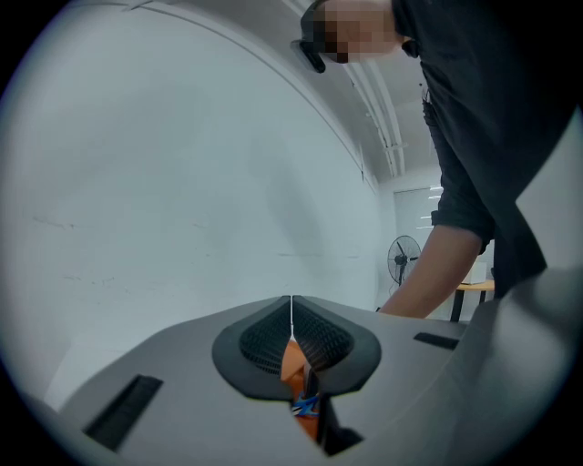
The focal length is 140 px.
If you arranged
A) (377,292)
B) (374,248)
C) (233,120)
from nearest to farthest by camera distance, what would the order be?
(233,120) → (374,248) → (377,292)

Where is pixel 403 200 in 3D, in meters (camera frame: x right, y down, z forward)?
(2.165, -0.605, 2.206)

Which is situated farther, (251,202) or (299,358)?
(251,202)

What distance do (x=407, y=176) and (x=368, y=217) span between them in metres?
1.672

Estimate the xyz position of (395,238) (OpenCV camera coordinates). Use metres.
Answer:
(1.948, 0.117, 2.208)

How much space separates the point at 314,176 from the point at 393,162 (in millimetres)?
2224

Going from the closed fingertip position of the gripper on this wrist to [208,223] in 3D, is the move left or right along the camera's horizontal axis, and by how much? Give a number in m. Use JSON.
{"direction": "left", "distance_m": 0.249}

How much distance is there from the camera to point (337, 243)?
94.5 centimetres

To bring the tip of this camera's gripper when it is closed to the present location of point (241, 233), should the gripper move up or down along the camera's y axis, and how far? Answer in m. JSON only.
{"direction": "up", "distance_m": 0.048}

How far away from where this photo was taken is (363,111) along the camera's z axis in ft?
5.174

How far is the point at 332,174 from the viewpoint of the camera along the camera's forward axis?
942mm

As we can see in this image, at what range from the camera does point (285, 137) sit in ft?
1.972

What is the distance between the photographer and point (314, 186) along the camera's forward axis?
2.500 ft

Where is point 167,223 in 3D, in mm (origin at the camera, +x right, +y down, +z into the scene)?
(-318, -21, 281)

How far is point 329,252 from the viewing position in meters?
0.853

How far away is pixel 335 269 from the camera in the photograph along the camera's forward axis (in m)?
0.916

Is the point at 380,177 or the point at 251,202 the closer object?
the point at 251,202

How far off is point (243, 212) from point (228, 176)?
0.432 feet

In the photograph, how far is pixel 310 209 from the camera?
719mm

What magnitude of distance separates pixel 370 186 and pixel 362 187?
52.9 centimetres

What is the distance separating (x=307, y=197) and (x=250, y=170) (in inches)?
13.14

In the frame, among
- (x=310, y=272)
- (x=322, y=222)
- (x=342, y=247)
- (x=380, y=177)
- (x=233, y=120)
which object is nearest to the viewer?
(x=233, y=120)

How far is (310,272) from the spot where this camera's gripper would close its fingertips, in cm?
61.6

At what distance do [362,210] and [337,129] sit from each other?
2.910 feet

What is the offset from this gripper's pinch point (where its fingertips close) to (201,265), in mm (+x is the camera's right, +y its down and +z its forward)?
(-261, 42, 233)

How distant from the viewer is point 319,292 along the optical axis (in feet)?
2.484
